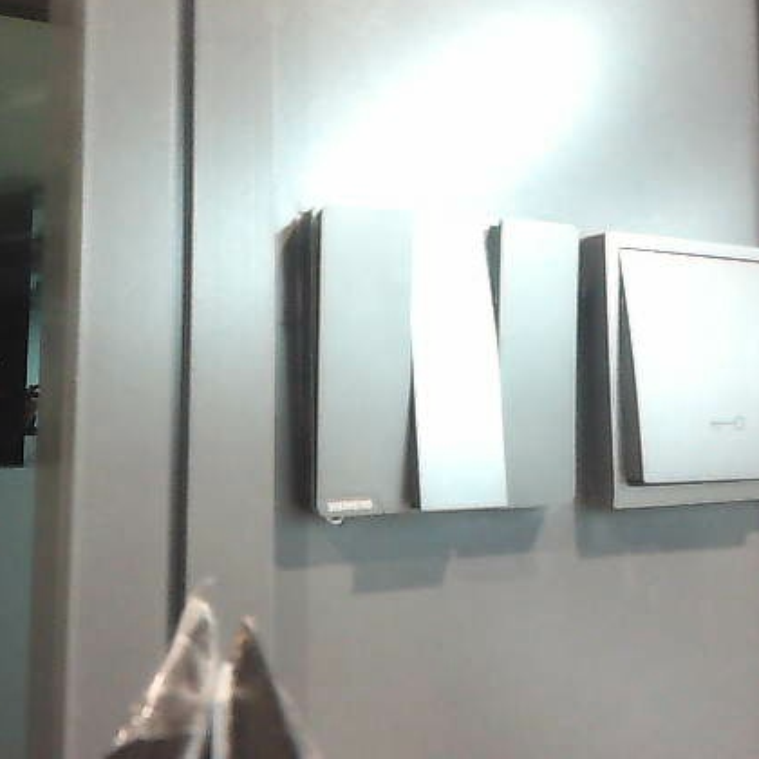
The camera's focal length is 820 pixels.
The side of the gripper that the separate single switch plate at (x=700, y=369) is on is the right.
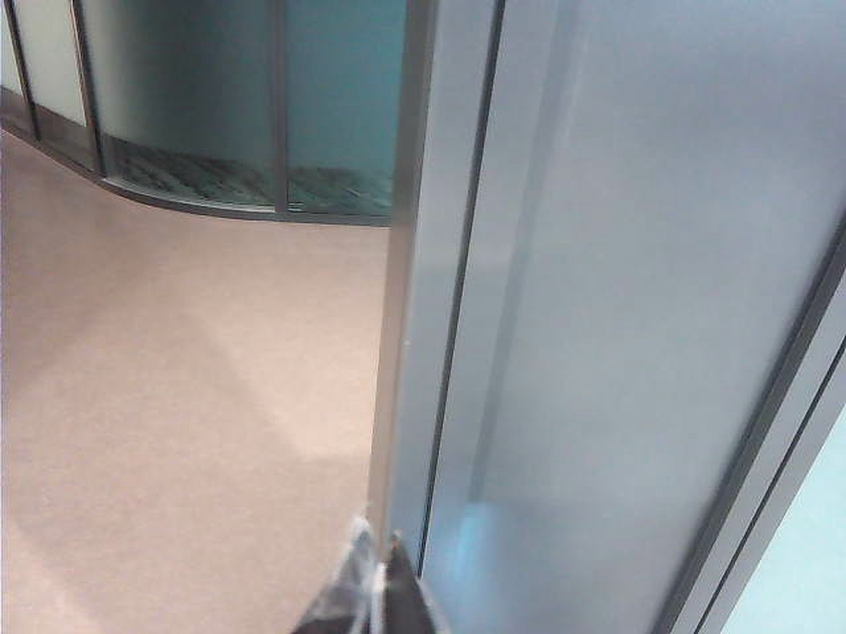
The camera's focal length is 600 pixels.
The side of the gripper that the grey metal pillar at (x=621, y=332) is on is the right.
